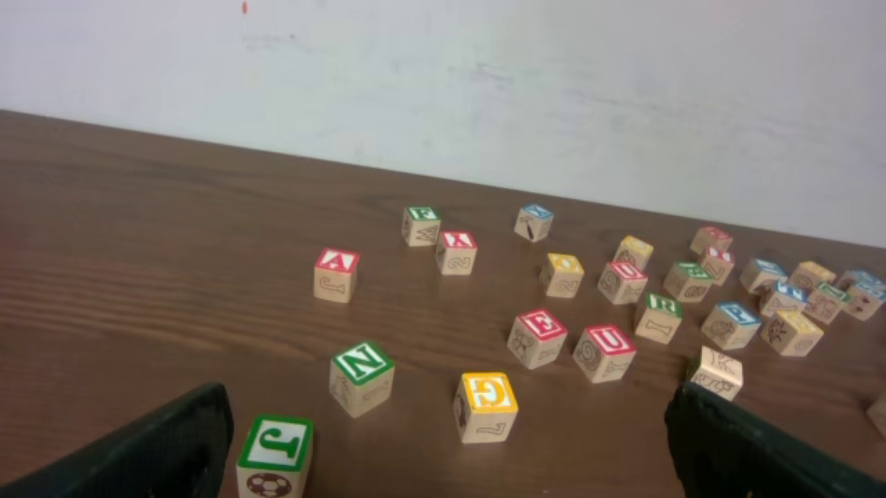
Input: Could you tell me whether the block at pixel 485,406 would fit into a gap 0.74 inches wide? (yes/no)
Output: no
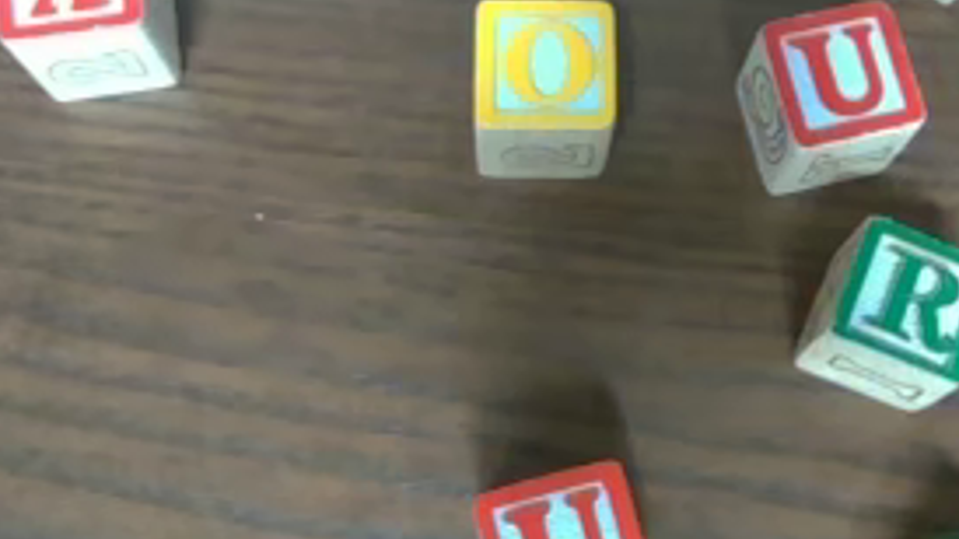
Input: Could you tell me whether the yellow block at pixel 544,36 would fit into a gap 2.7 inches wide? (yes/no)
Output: yes
